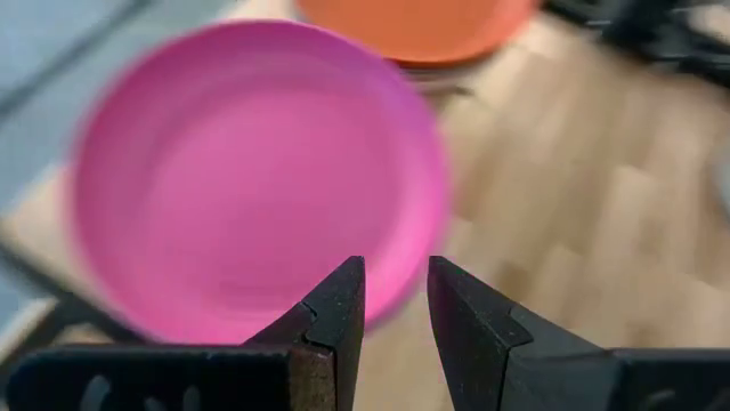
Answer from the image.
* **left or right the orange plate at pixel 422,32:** Right.
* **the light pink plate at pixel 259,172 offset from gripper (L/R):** Left 3 in.
